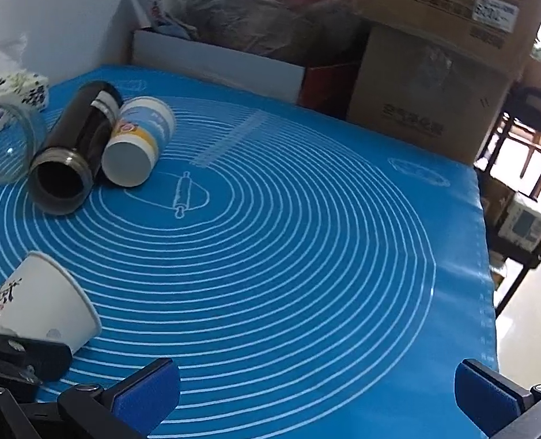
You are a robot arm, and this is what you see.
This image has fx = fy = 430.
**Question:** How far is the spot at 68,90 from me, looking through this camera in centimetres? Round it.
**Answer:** Approximately 61 centimetres

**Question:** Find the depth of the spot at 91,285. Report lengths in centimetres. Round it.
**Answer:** Approximately 30 centimetres

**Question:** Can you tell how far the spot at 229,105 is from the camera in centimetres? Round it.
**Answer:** Approximately 63 centimetres

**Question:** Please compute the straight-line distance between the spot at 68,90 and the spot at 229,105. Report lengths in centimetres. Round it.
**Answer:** Approximately 26 centimetres

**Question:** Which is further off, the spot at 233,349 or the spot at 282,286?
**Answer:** The spot at 282,286

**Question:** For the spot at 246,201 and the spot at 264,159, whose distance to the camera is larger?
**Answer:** The spot at 264,159

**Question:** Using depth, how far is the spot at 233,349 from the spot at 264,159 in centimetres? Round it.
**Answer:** Approximately 28 centimetres

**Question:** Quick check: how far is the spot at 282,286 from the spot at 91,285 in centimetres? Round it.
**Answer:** Approximately 15 centimetres

